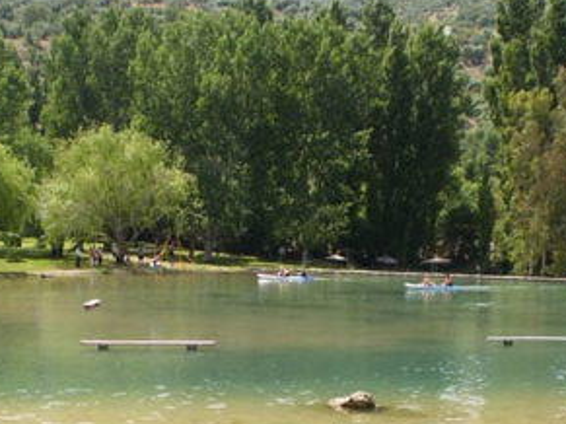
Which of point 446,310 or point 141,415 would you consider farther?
point 446,310

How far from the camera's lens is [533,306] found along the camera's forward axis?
59.1 meters

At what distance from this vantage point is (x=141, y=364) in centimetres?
3459

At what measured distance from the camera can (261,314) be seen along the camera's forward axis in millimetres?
50922

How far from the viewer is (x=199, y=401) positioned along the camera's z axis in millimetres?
28472

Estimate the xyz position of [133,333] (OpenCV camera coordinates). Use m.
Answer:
(-5.65, 4.59, 42.21)

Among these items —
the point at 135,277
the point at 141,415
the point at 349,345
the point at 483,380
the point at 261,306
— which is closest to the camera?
the point at 141,415

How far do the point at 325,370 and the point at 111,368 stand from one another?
21.3 ft

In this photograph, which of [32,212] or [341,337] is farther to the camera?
[32,212]

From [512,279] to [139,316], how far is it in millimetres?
37331

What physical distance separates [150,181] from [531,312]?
1280 inches

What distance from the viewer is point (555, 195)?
76505mm

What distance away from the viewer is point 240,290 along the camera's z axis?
64167mm

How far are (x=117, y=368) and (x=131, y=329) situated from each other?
9.85 meters

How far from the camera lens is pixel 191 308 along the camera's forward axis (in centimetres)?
5306

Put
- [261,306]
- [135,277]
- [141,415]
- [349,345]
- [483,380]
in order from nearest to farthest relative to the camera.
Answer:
[141,415], [483,380], [349,345], [261,306], [135,277]

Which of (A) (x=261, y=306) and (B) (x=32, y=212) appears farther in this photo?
(B) (x=32, y=212)

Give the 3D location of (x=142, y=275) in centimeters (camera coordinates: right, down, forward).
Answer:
(-914, 413, 7308)

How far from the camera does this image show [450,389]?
31.5 metres

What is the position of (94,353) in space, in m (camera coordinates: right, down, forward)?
(-6.25, 4.67, 36.93)

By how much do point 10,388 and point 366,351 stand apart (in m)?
13.9

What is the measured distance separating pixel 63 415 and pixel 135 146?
53523 mm

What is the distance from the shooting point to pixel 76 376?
31971mm
